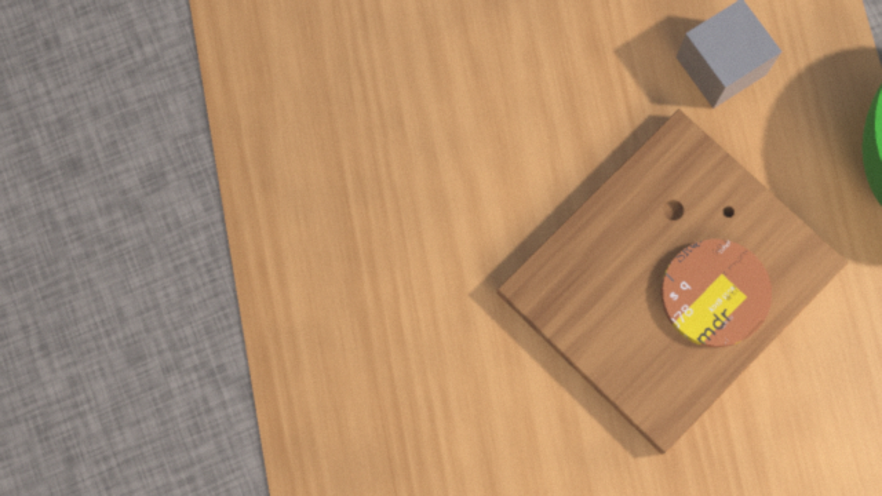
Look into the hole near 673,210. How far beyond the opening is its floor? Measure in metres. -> 0.005
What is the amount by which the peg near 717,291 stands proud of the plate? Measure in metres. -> 0.006
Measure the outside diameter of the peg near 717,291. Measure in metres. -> 0.044
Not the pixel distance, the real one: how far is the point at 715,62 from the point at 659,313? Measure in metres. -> 0.107
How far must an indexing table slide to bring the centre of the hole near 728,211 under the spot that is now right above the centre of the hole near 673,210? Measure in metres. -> 0.023
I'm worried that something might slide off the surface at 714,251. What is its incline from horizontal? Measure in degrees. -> 0
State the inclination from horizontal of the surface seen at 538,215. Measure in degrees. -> 0
